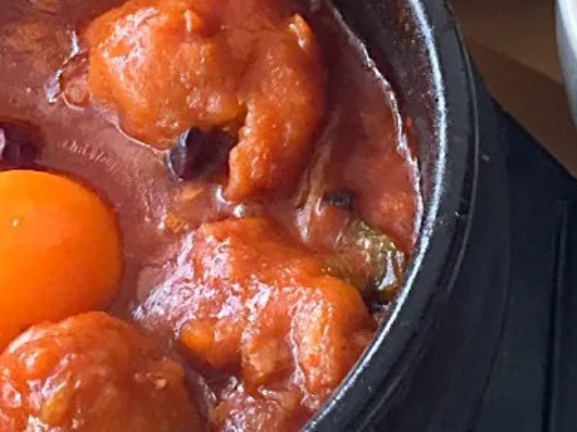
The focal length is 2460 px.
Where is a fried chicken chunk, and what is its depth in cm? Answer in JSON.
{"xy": [215, 69], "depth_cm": 45.2}
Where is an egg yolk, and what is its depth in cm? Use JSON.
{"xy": [6, 261], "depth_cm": 42.9}
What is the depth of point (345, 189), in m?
0.45
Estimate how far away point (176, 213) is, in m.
0.45
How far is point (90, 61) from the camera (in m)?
0.47
